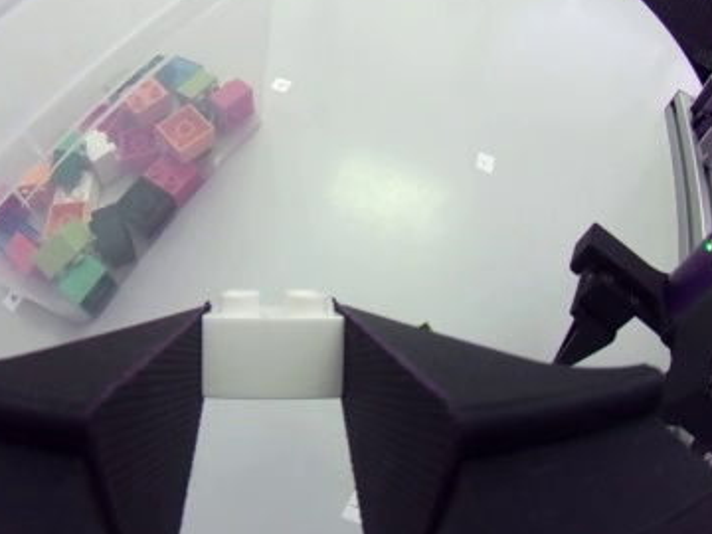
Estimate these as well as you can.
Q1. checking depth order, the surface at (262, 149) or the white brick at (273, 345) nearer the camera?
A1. The white brick at (273, 345).

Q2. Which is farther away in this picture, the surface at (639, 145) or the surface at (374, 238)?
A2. The surface at (639, 145).

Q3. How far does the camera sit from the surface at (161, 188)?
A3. 10.5 inches.

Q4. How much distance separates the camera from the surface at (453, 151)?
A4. 14.5 inches.

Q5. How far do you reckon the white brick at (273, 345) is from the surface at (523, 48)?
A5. 19.3 inches.

